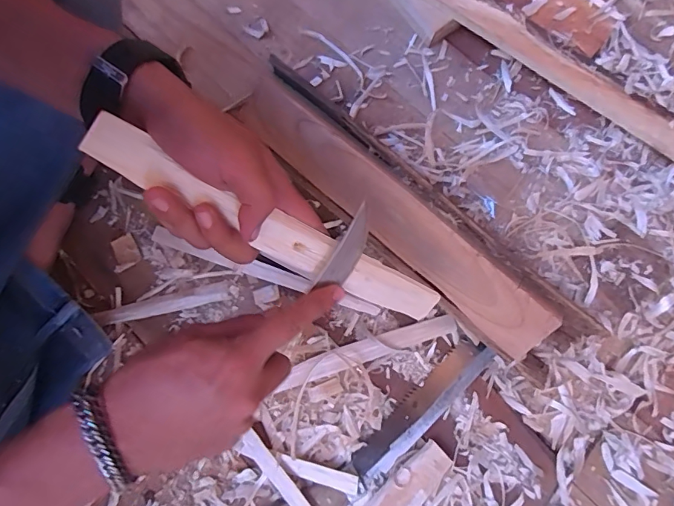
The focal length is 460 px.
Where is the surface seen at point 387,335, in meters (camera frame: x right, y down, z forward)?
(0.053, 0.086, 0.476)

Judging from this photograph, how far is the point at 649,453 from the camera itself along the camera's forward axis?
0.453 m

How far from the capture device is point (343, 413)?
1.512 ft

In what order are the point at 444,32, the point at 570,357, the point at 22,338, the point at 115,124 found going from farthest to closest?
1. the point at 444,32
2. the point at 570,357
3. the point at 22,338
4. the point at 115,124

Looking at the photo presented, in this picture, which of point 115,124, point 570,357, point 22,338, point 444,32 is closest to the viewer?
point 115,124

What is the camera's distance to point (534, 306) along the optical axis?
1.381ft

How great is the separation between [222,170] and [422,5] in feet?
1.302

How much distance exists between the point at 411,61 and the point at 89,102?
394 millimetres

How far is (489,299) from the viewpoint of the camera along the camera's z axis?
0.438 m

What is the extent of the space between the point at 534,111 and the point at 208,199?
1.386 ft

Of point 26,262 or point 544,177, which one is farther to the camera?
point 544,177

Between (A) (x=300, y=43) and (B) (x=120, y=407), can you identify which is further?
(A) (x=300, y=43)

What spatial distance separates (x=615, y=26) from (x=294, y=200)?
1.599 ft

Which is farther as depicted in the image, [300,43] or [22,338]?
[300,43]

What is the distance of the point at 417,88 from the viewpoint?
0.538 meters

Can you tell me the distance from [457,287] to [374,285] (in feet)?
0.495

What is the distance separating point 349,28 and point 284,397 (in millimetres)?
442

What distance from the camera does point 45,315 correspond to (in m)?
0.440

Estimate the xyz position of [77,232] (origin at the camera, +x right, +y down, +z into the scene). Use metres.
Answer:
(-0.288, -0.023, 0.506)

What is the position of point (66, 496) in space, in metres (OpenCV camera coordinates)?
(-0.145, 0.131, 0.245)

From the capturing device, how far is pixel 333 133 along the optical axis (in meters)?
0.463

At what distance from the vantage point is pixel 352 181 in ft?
1.530

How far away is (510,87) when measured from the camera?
1.763 feet
